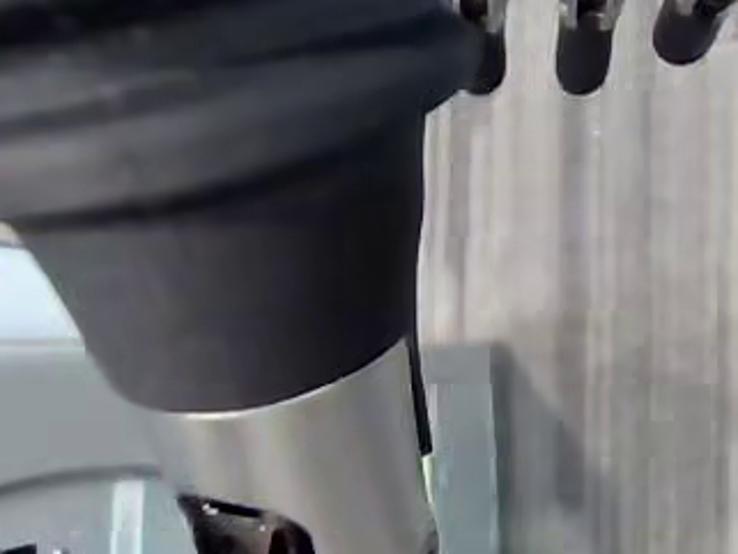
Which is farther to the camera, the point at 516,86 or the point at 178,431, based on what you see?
the point at 516,86

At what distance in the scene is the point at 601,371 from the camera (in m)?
0.545

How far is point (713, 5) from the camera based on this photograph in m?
0.141

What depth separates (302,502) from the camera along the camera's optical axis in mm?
67

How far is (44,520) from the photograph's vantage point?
0.354 m

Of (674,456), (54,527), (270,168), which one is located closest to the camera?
(270,168)

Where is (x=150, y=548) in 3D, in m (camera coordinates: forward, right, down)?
(0.392, -0.111, 0.140)

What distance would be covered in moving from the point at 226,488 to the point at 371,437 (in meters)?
0.013

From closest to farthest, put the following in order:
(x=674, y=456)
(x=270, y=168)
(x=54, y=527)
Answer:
(x=270, y=168)
(x=54, y=527)
(x=674, y=456)

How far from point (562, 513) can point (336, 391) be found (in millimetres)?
549

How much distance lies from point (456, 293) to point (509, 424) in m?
0.124

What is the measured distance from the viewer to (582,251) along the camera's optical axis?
0.560m

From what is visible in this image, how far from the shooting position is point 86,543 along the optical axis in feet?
1.208

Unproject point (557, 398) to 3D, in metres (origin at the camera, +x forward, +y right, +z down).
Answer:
(0.564, 0.156, 0.100)

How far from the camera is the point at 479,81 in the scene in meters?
0.152

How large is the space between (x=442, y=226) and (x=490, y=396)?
161 millimetres

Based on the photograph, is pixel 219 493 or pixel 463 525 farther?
pixel 463 525

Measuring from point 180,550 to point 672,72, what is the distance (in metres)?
0.486

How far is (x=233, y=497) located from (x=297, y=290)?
2.2 centimetres

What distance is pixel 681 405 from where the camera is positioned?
508mm

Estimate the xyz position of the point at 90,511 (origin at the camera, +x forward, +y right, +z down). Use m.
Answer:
(0.371, -0.133, 0.113)

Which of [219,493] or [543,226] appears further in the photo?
[543,226]

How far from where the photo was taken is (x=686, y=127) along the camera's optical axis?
0.518m
